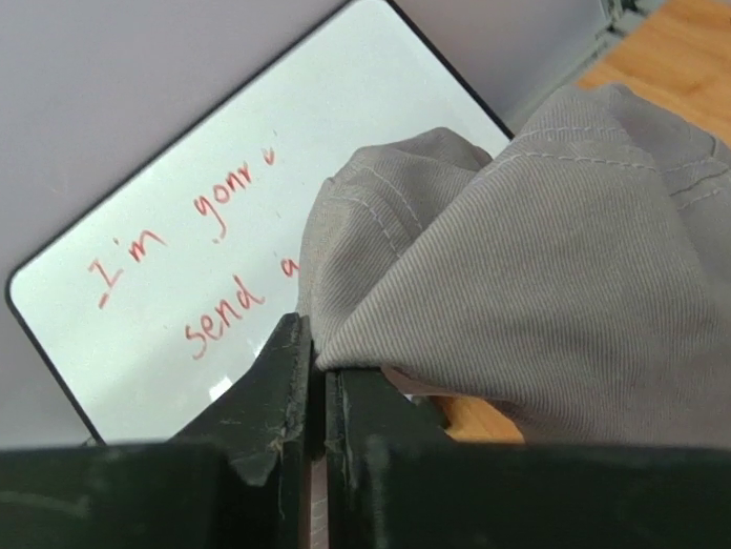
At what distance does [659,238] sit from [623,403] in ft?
0.104

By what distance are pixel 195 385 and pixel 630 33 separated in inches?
20.83

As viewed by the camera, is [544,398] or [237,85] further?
[237,85]

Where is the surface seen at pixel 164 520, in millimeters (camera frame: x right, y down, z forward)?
(-10, 12, 32)

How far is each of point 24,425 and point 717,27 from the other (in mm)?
759

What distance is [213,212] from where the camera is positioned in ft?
1.829

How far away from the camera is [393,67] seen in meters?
0.559

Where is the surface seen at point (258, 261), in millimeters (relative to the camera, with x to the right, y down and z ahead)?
(-88, -11, 551)

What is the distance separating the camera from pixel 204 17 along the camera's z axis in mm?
523

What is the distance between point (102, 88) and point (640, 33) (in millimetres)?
485

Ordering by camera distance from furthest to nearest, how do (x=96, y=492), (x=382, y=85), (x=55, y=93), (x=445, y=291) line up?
(x=382, y=85) > (x=55, y=93) > (x=445, y=291) > (x=96, y=492)

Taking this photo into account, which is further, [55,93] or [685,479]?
[55,93]

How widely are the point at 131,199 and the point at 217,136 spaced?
91 mm

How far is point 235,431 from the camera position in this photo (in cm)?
8.5

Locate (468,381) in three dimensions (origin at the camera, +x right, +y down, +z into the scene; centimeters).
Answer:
(1.7, 1.8, 11.6)

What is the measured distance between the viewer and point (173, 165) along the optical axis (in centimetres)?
56.4

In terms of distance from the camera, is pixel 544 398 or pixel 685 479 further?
pixel 544 398

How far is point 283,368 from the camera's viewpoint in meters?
0.112

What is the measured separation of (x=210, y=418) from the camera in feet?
0.295

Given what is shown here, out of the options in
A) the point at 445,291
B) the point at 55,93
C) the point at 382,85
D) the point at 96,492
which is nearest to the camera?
the point at 96,492

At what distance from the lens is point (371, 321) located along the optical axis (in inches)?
4.53

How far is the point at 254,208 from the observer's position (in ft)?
1.824

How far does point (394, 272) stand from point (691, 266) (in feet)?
0.188
